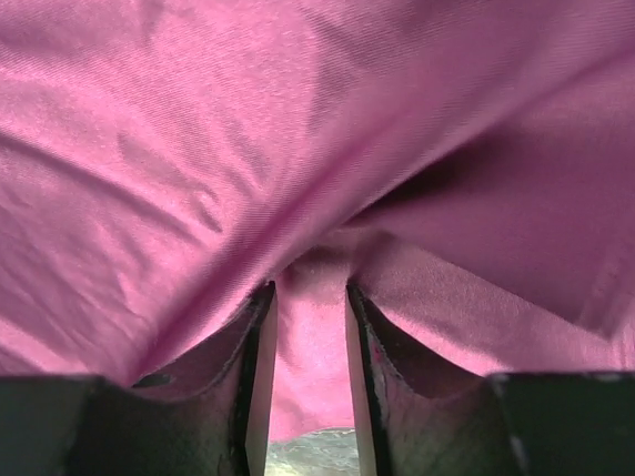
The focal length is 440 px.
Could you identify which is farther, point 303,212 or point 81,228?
point 81,228

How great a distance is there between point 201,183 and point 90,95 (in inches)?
1.59

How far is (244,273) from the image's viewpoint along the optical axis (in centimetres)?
15.3

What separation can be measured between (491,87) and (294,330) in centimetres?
10.9

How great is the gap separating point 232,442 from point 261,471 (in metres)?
0.04

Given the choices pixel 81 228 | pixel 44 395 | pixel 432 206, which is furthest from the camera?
pixel 81 228

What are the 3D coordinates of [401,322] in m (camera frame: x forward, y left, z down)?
(0.154, -0.030, 0.030)

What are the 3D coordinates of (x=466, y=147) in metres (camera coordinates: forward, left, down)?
(0.112, -0.038, -0.023)

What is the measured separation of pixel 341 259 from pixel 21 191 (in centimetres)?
11.7

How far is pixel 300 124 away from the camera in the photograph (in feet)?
0.38

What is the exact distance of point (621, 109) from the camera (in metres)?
0.10

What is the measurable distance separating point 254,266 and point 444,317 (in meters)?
0.07

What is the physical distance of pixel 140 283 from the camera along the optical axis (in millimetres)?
168

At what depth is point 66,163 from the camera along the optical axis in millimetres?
143

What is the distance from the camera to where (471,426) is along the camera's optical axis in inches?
1.53

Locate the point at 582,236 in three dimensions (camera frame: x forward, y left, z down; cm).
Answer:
(12.0, -7.4, 0.0)

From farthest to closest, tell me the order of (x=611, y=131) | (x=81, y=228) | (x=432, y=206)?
(x=81, y=228)
(x=432, y=206)
(x=611, y=131)

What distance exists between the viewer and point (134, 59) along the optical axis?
0.381 ft

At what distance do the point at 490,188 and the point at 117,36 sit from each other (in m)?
0.11

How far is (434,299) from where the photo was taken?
0.14 meters

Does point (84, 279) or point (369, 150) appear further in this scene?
point (84, 279)

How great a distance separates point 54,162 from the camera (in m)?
0.14
